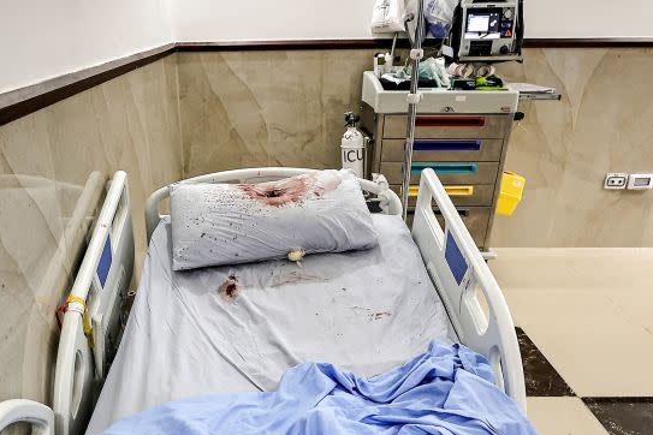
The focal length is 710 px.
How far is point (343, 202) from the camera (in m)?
1.945
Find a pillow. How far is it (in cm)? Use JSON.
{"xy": [268, 219], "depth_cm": 187.7}
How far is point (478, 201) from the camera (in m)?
2.712
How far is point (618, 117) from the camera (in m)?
2.917
